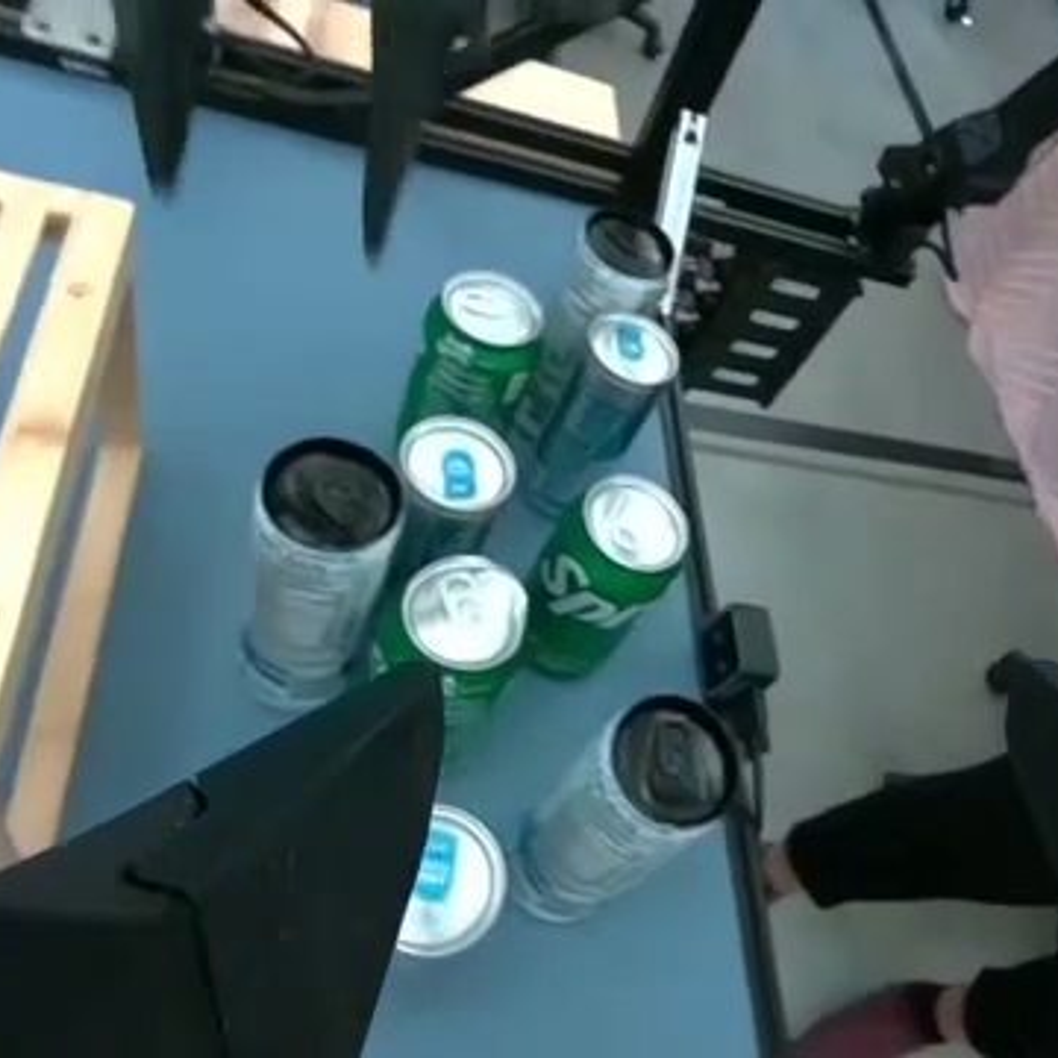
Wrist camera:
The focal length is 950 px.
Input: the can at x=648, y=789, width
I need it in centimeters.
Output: about 5.2 cm
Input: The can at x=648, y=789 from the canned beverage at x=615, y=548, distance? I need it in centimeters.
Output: about 13.3 cm
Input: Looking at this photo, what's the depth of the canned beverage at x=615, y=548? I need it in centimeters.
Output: about 45.9 cm
